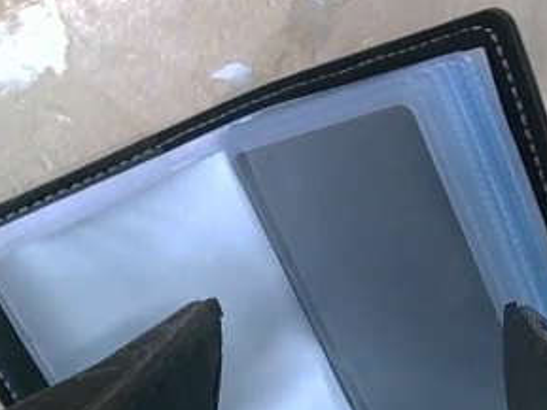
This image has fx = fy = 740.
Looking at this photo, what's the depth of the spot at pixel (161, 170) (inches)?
Maybe 7.2 inches.
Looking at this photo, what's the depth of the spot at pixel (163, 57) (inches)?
Maybe 7.3 inches.
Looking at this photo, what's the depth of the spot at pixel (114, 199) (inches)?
Maybe 7.2 inches.
